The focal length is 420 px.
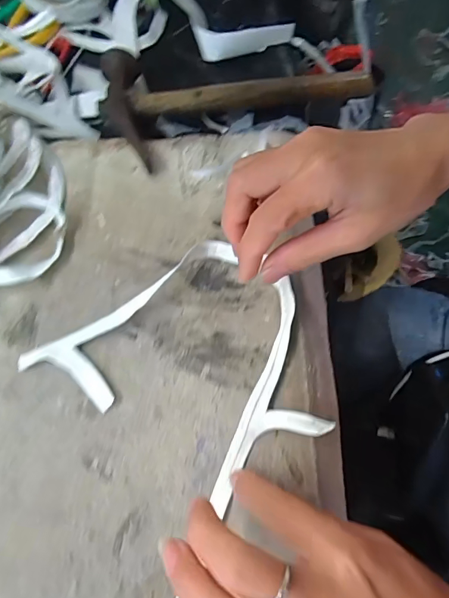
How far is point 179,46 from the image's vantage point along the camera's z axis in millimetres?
403

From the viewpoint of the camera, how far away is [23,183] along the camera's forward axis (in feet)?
0.99

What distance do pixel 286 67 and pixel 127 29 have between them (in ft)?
0.52

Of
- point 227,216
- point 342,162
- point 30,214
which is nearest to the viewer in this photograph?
point 342,162

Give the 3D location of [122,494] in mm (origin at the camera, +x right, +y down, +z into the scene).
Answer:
(-57, 107, 239)

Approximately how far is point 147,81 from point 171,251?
0.20m

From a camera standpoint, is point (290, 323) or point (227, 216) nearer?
point (227, 216)

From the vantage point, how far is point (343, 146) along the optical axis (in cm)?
20.5

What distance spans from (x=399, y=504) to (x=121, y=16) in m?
0.51

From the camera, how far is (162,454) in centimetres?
24.7

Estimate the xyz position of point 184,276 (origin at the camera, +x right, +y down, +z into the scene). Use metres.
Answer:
(-0.028, -0.016, 0.287)

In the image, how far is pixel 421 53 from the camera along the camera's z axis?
1323mm

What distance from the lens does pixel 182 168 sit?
1.050 ft

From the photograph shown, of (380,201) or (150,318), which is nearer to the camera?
(380,201)

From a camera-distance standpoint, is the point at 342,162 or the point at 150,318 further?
the point at 150,318

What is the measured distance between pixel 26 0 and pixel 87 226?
0.28 metres

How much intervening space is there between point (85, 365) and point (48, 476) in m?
0.06

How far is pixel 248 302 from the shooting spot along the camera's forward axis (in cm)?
28.1

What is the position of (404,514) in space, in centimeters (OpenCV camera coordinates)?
(14.0, 16.6, 34.0)

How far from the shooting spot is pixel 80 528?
23.4 centimetres

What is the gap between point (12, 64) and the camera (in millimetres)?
395

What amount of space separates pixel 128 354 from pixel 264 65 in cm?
30.2

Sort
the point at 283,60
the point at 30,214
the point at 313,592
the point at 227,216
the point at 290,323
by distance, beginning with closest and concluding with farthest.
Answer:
the point at 313,592
the point at 227,216
the point at 290,323
the point at 30,214
the point at 283,60
